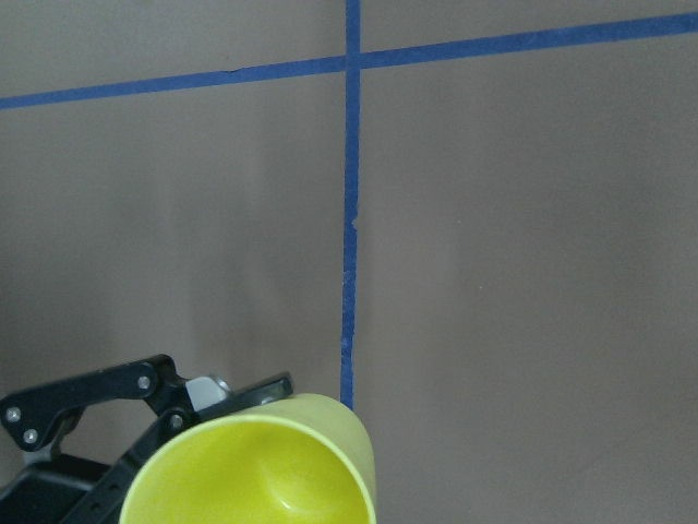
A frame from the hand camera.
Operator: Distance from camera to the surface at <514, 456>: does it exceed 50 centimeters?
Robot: No
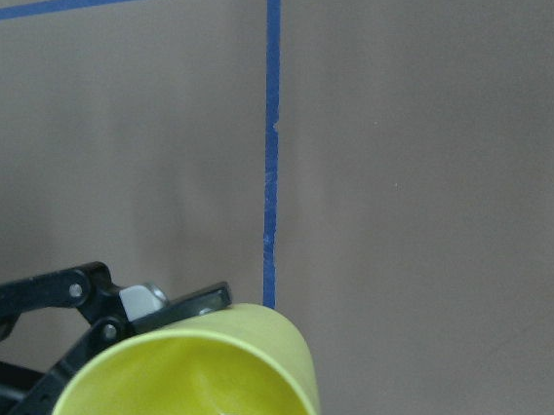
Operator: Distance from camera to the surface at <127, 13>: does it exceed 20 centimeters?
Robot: Yes
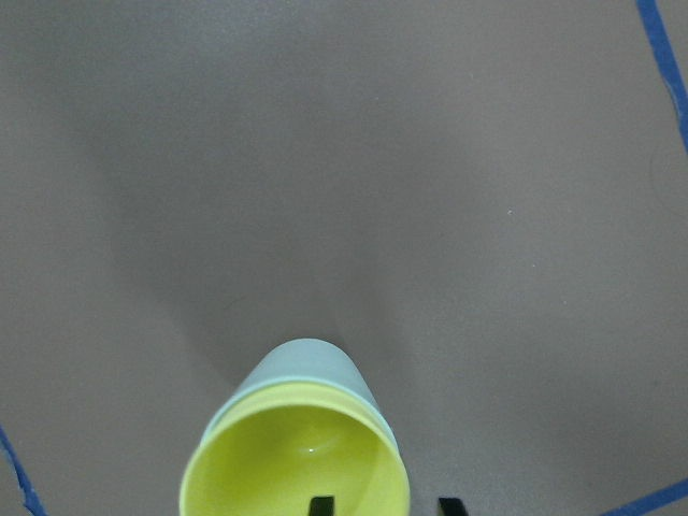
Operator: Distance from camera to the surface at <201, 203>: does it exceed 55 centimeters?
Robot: No
